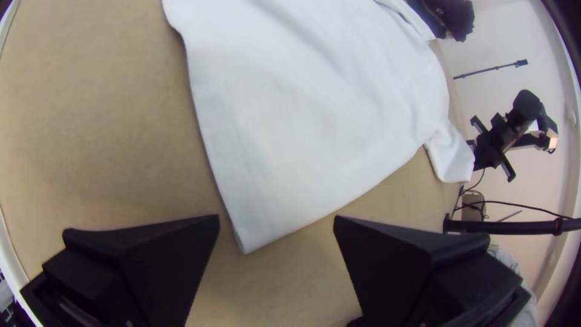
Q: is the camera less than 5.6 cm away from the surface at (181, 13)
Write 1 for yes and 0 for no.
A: 0
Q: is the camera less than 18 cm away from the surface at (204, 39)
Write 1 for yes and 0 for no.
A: 1
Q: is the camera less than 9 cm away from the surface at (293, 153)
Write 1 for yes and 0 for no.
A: 0
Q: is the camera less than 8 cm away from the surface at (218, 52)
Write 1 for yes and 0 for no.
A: 0
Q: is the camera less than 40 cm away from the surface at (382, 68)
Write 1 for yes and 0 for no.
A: 1
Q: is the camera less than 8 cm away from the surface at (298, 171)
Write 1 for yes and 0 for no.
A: 0
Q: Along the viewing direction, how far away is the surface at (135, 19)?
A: About 9.8 cm.
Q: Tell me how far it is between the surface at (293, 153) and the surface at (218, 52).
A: About 9.4 cm.
